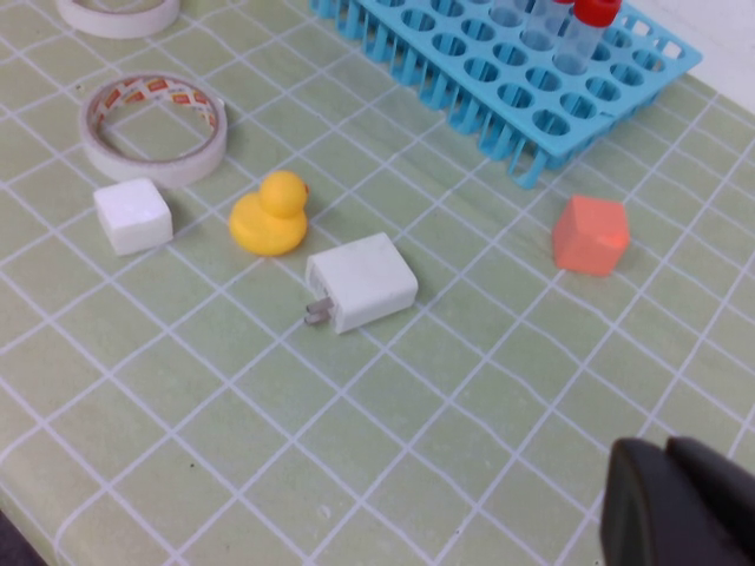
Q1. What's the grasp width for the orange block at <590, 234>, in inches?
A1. Probably around 2.1 inches.

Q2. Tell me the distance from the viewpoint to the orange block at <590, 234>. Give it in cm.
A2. About 46.4 centimetres.

